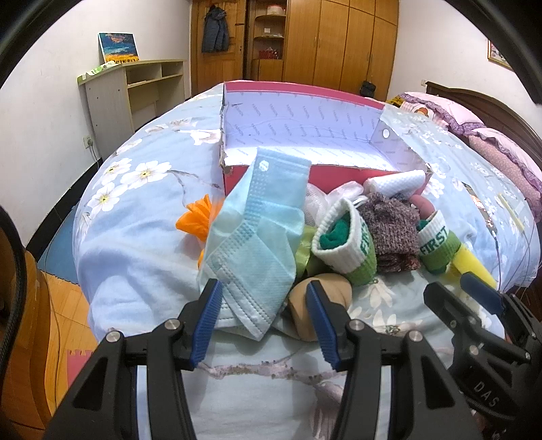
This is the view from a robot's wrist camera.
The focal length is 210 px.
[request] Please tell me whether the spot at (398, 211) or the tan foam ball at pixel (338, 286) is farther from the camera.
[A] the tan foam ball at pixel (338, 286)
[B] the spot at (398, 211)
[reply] B
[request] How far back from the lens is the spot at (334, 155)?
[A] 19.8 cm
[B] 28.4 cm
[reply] B
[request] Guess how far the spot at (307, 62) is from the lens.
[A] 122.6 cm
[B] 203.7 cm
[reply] B
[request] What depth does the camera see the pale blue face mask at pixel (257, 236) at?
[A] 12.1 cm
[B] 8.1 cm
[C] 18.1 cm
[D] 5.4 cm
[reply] A
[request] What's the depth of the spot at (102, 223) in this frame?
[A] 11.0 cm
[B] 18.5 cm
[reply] B
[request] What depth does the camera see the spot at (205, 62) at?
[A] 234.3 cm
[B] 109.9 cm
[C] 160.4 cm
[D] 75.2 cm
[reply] A
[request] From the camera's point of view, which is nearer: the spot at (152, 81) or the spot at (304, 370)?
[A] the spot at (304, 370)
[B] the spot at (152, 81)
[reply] A
